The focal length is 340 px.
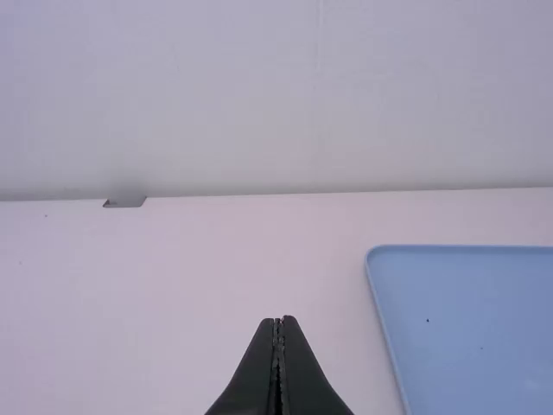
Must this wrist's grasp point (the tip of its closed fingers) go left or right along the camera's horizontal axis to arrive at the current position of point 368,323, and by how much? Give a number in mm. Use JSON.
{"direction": "right", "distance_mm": 92}

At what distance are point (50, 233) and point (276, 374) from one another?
0.534m

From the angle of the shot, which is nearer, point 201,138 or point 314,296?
point 314,296

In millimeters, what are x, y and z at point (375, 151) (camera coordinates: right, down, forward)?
(166, -101, 573)

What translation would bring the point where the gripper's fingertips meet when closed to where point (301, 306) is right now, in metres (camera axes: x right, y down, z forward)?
(0.025, 0.067, 0.270)

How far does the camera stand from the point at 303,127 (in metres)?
0.550

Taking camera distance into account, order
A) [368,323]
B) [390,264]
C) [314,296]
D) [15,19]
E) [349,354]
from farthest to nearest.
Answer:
[15,19] > [390,264] > [314,296] > [368,323] > [349,354]

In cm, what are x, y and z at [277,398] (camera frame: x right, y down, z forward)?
(0.0, 3.7, 6.6)

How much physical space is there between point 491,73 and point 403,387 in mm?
474

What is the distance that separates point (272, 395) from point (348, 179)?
0.559m

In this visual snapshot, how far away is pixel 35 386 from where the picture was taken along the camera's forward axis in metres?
0.288

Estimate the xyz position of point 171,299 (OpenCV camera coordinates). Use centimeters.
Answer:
(-11.7, 9.7, 37.4)

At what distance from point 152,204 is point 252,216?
0.173 meters

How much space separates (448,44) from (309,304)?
41.9 centimetres

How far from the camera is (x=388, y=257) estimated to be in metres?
0.430

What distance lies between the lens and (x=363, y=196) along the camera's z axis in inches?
22.60

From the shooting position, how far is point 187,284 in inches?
15.56

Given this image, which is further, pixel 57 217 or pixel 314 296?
pixel 57 217

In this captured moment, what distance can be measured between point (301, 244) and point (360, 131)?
224 millimetres

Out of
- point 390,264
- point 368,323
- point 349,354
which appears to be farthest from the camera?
point 390,264

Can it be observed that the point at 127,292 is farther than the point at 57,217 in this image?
No

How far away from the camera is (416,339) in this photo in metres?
0.323

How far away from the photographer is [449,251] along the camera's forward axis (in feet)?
1.425

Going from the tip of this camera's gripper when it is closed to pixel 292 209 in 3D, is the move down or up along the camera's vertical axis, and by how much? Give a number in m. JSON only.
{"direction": "up", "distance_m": 0.038}

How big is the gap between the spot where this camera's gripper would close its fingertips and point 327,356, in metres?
0.242

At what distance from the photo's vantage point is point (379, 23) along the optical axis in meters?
0.468

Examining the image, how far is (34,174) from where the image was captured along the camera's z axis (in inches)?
22.82
